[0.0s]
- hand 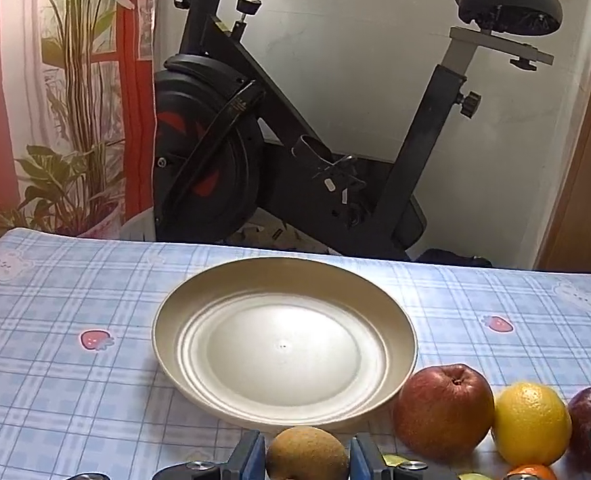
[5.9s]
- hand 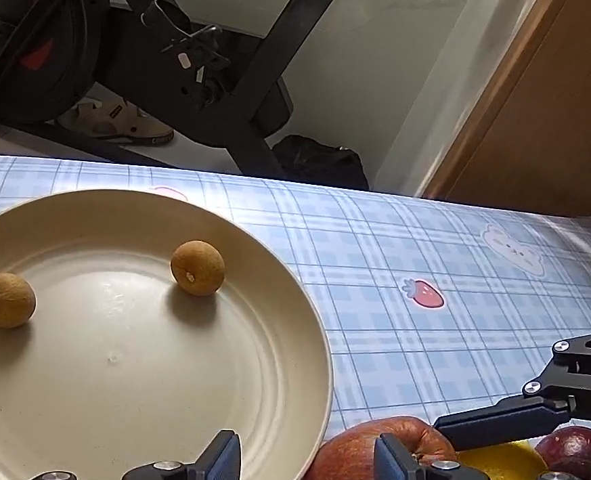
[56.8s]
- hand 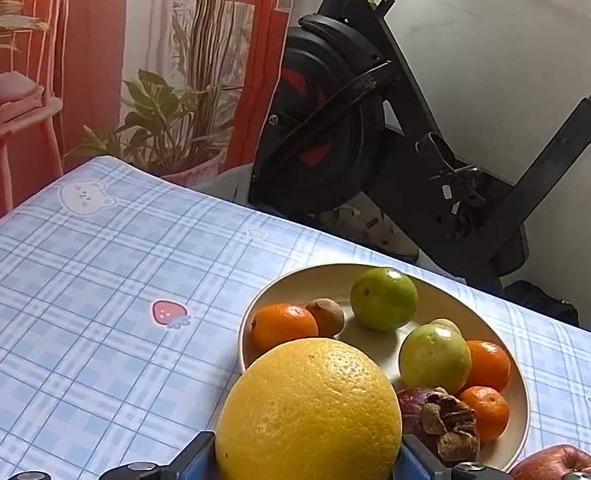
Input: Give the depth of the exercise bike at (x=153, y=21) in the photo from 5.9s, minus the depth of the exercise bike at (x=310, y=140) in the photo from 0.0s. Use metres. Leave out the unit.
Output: -0.289
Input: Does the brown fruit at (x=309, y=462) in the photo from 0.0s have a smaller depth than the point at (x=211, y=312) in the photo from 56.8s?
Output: yes
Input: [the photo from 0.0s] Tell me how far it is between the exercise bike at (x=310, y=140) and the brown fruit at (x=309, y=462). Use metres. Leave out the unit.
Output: 0.846
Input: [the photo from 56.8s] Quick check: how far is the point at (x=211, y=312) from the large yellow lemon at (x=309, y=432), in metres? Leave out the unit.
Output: 0.242
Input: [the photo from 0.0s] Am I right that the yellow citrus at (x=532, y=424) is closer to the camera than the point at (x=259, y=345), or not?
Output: yes
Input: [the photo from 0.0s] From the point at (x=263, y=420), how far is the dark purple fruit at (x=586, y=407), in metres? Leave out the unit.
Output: 0.216
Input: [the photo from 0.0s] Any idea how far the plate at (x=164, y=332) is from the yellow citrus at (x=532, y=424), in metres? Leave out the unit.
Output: 0.262
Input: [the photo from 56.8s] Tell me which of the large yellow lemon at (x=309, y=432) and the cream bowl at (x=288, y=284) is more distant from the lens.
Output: cream bowl
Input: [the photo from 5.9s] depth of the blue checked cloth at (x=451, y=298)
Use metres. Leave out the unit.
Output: 0.334
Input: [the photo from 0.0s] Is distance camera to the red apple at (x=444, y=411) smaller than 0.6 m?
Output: yes
